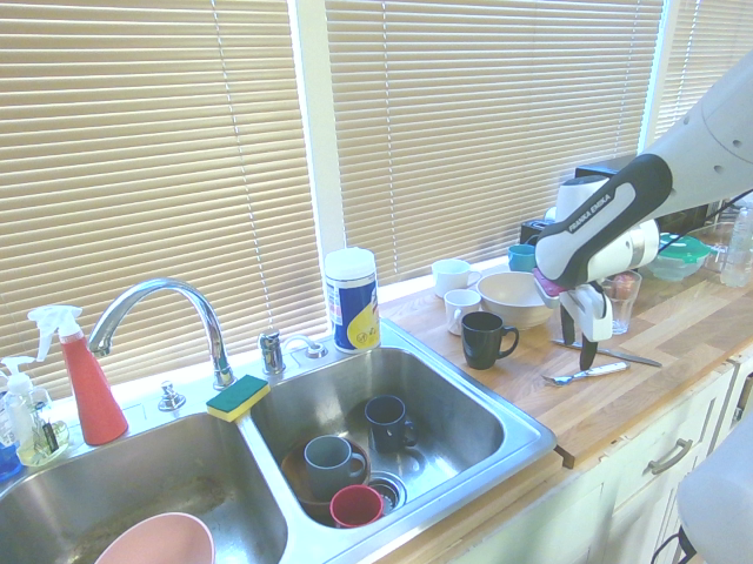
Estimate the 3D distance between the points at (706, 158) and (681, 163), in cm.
2.2
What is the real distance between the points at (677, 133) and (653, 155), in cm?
2.9
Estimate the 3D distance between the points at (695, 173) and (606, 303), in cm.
29.5
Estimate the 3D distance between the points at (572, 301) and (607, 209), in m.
0.304
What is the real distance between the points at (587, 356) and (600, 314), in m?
0.125
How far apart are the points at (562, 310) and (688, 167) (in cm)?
46.6
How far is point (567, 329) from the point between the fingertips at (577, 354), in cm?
5.1
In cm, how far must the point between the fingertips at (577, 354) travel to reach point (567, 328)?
5.3
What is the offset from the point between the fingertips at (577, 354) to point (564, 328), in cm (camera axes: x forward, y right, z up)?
2.0, -1.7, 4.8
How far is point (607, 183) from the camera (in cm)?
54.5
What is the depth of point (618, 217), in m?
0.538
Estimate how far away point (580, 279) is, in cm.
64.6
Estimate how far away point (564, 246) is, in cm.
63.0
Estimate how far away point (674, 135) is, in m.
0.483
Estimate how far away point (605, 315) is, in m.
0.734
